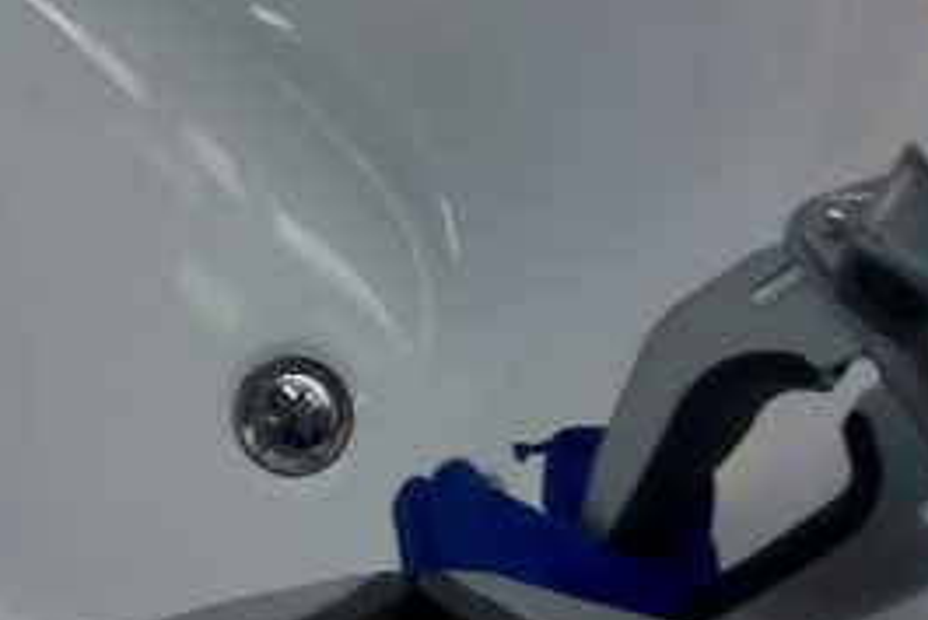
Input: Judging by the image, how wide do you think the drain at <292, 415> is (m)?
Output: Looks like 0.07 meters.
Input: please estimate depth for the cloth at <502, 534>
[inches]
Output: Around 6 inches.
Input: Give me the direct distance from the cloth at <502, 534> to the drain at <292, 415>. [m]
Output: Around 0.17 meters, point to point.
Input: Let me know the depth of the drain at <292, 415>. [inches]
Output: I'd say 11 inches.
